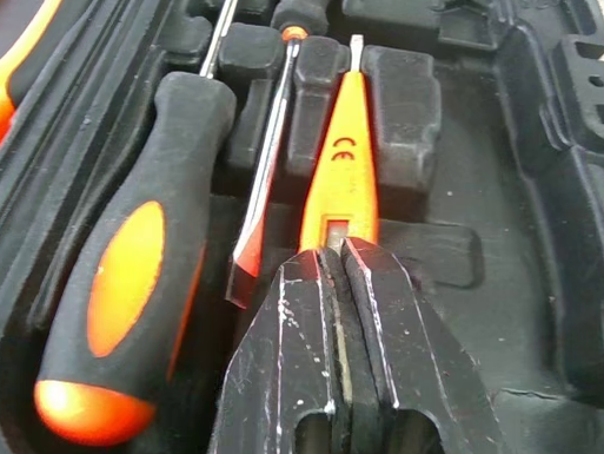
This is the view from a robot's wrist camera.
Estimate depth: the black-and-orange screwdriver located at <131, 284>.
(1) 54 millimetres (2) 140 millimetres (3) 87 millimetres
3

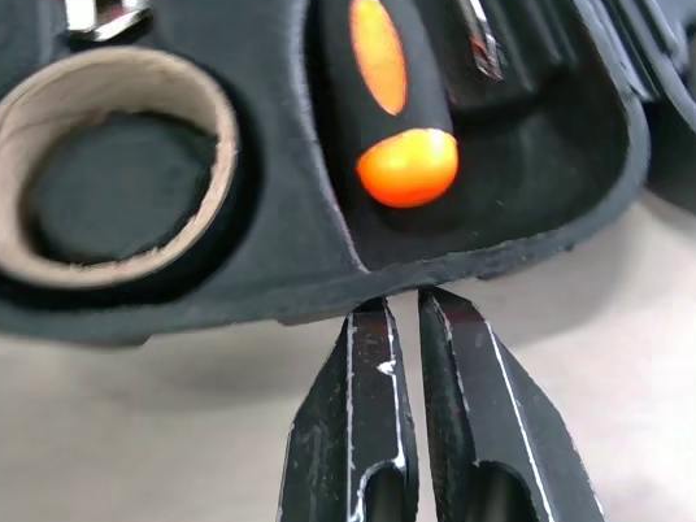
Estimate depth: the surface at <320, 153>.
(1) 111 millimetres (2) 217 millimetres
1

